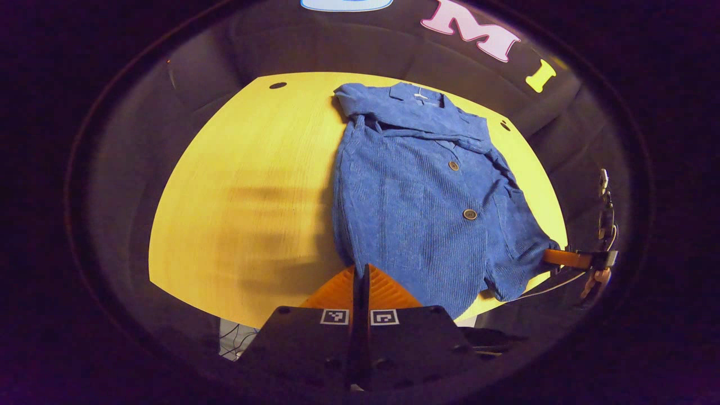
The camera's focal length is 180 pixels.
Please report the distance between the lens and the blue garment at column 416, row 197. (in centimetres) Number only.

26

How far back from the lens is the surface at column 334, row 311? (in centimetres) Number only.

8

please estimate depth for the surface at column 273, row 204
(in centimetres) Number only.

24

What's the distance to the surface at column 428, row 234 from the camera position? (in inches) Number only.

9

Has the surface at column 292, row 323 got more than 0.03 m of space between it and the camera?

yes

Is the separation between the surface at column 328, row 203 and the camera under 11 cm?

no

